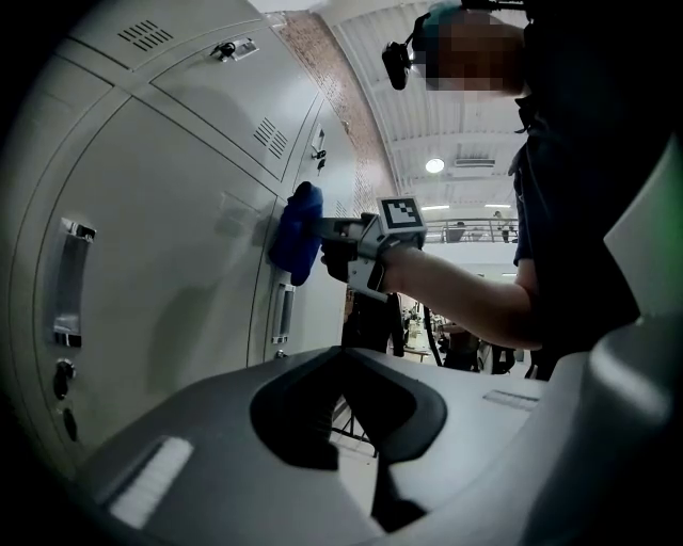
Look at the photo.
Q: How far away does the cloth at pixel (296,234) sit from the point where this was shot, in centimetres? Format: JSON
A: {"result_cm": 24.5}
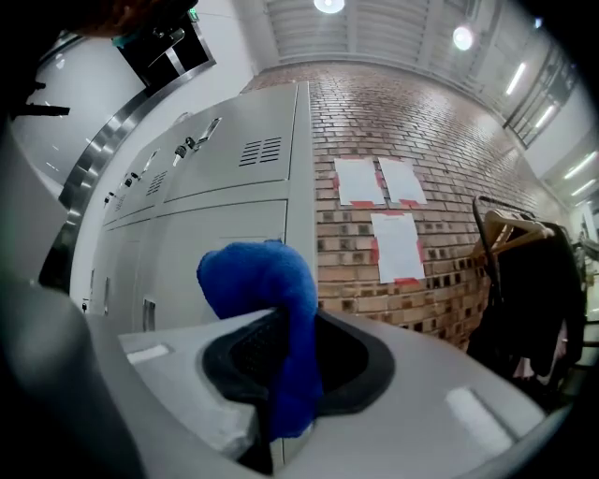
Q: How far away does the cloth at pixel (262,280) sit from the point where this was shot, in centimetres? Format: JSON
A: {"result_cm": 10.5}
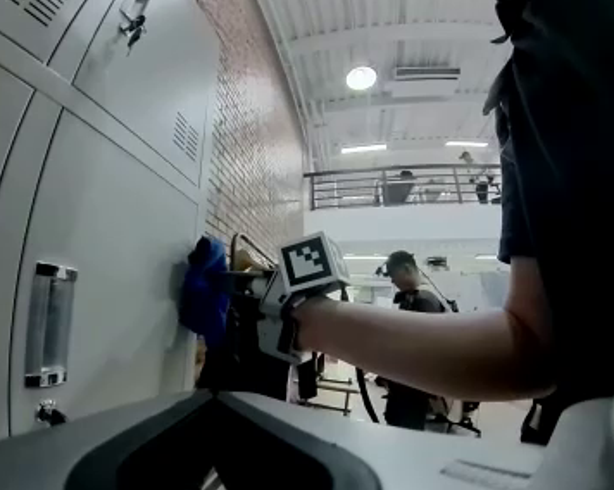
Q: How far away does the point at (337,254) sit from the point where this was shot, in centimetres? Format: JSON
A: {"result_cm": 34.8}
